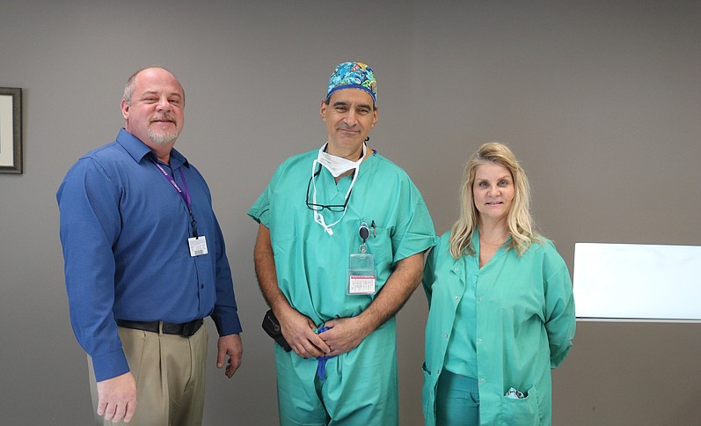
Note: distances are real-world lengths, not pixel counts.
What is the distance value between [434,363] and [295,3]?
6.16 feet

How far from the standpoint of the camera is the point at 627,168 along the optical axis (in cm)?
289

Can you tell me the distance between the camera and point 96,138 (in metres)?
2.67

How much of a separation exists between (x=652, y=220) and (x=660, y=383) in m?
0.86

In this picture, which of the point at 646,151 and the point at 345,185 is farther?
the point at 646,151

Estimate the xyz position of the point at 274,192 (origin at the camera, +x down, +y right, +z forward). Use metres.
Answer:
(-0.08, -0.30, 2.19)

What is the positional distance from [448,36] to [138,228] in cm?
187

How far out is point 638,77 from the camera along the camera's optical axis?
113 inches

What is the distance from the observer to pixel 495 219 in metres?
2.01

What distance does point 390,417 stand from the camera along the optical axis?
6.90 feet

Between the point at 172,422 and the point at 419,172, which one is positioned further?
the point at 419,172

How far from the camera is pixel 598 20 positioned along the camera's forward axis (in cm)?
286

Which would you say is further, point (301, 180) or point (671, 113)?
point (671, 113)

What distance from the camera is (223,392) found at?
2.84m

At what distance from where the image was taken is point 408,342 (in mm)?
2947

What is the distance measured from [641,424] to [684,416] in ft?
0.74

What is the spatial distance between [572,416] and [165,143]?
8.10 ft

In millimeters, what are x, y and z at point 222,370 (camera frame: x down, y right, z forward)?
(804, -653, 2844)

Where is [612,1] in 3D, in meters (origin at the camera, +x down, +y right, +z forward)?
(-1.09, 1.35, 2.85)

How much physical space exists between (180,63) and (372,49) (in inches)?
37.9

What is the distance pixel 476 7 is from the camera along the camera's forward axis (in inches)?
113
